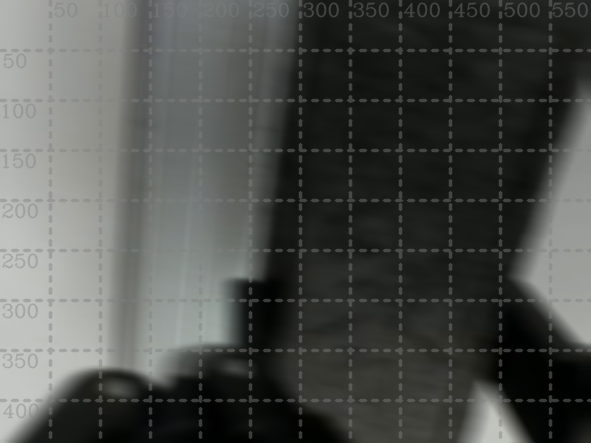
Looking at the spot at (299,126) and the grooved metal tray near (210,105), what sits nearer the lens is the spot at (299,126).
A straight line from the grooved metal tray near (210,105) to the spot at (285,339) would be 0.080 meters long.
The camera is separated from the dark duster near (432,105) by 0.139 meters.
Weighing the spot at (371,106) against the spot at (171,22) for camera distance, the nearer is the spot at (371,106).
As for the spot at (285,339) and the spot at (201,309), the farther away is the spot at (201,309).
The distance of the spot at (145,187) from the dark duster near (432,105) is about 0.091 meters.
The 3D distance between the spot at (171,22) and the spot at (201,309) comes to 0.090 meters.
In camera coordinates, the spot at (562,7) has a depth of 0.132 meters.
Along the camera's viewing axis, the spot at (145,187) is 0.202 meters out.
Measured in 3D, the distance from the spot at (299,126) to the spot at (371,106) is 0.014 meters.
